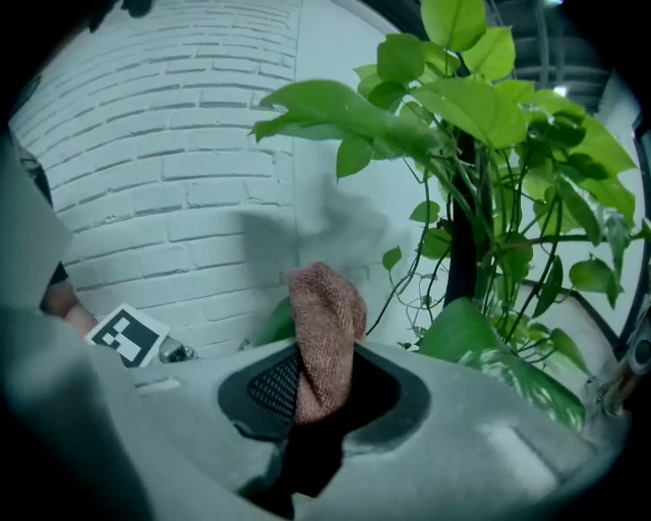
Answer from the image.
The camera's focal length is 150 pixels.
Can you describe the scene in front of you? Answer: I see a reddish-brown cloth at the opening of my pale gripper, with a leafy green plant to the right. Behind them is a white brick wall, and at the left someone's hand is near a black-and-white square marker.
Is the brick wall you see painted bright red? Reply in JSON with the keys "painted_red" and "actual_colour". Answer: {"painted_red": false, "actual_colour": "white"}
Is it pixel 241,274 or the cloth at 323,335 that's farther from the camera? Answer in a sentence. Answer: That's pixel 241,274.
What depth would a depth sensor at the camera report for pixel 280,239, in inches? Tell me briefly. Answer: 14.2 inches, roughly.
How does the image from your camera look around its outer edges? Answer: Dark, with rounded fisheye vignetting.
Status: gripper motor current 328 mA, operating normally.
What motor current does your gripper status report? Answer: My gripper motor current is reported as 328 mA.
